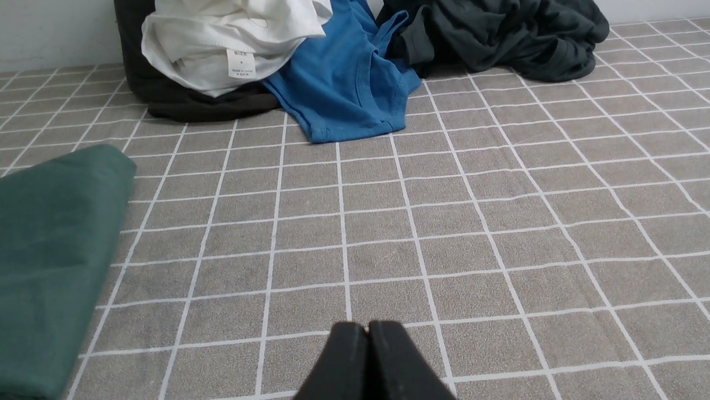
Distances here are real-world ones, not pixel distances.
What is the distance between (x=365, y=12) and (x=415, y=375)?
608mm

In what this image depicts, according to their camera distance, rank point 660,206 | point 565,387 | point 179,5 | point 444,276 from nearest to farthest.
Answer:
point 565,387
point 444,276
point 660,206
point 179,5

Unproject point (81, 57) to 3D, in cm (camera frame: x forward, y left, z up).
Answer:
(75.7, 34.3, 17.8)

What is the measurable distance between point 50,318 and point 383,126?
31.1cm

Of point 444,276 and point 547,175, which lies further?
point 547,175

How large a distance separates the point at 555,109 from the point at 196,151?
0.326 metres

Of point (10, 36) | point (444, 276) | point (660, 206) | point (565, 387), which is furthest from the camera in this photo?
point (10, 36)

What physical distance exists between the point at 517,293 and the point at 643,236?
0.103 m

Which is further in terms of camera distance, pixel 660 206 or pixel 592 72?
pixel 592 72

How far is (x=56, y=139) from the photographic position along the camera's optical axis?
57.2cm

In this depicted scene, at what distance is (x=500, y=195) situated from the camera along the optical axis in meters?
0.441

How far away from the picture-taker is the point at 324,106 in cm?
57.2

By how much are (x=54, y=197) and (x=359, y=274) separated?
21.1cm

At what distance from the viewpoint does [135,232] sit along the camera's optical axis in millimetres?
431

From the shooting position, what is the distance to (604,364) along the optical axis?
30.5cm

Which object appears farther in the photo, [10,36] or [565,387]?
[10,36]

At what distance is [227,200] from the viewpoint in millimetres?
460

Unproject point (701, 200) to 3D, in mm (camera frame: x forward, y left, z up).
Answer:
(420, -238, 0)

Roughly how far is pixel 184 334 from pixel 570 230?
253 millimetres

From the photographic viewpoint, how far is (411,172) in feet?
1.567

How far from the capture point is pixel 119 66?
0.737 metres

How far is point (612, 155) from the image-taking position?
477 millimetres

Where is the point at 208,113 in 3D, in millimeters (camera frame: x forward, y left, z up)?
(579, 141, 83)
